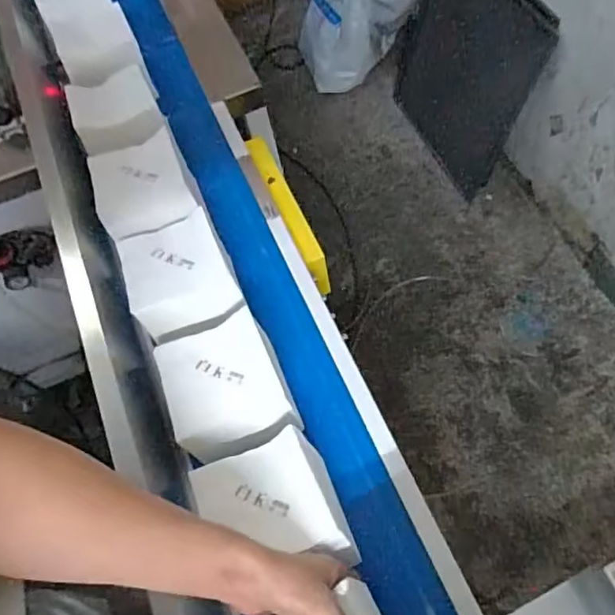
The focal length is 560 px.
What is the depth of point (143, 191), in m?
0.703
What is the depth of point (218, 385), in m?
0.575
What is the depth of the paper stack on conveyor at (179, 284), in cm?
66.3
